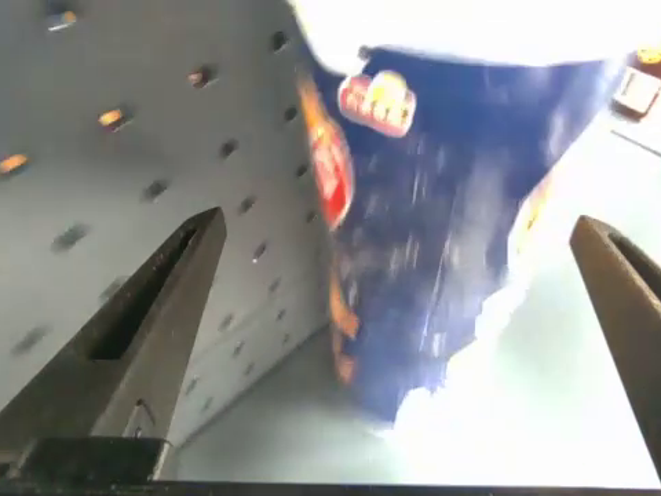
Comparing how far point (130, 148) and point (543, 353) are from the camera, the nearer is point (130, 148).
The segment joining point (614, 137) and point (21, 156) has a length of 40.4 cm.
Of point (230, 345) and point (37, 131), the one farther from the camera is point (230, 345).
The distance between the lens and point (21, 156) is 10.0 cm.
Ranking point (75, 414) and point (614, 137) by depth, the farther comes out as point (614, 137).
